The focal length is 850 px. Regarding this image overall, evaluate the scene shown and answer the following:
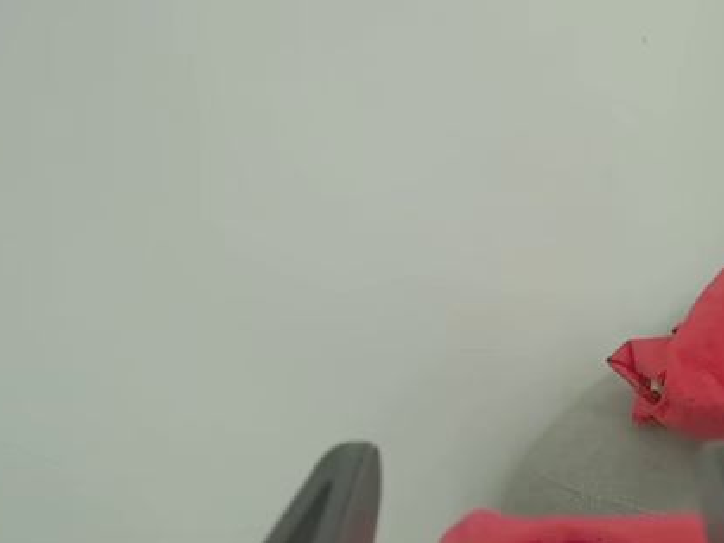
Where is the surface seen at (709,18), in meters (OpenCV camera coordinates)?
(0.363, -0.270, 0.862)

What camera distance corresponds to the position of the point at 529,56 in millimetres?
701

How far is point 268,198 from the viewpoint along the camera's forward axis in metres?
0.571

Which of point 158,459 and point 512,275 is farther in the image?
point 512,275

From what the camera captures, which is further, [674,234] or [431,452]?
[674,234]

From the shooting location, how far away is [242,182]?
558 mm

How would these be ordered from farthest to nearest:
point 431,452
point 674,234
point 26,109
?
point 674,234 > point 431,452 > point 26,109

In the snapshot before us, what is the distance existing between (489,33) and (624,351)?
0.889ft

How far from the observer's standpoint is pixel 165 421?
0.543 meters

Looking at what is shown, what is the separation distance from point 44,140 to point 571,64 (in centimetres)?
43.7

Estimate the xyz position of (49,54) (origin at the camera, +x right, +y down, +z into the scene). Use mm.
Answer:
(-155, -109, 484)

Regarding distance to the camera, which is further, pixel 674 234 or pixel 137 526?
pixel 674 234

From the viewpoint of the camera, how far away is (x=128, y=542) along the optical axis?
53.5 cm

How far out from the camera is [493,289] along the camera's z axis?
0.706 metres

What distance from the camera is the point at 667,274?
34.31 inches

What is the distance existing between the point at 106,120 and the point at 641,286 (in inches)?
21.63

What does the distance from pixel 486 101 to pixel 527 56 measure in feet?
0.204

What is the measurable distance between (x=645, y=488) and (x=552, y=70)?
0.363 metres

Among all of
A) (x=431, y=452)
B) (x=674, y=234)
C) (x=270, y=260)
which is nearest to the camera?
(x=270, y=260)

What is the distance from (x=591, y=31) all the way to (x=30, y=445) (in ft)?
1.802

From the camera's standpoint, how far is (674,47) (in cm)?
83.0

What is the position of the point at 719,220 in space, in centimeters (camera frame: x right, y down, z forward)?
(40.9, -6.2, 92.7)

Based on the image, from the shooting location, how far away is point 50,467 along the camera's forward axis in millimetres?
504
